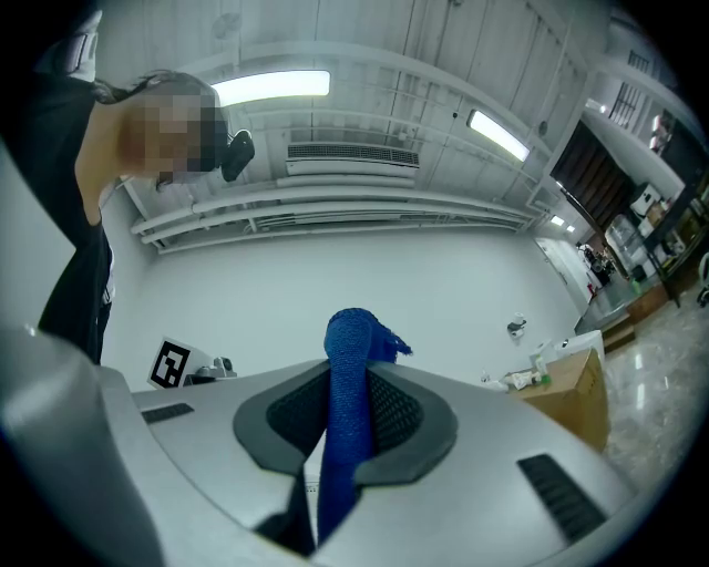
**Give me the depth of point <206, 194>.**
Around 1.346 m.

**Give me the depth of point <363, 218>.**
Around 1.882 m.

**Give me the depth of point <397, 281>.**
Around 1.567 m.

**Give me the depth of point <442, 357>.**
Around 1.174 m.

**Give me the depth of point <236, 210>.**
Around 1.387 m.

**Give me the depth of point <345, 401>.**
Around 0.077 m.

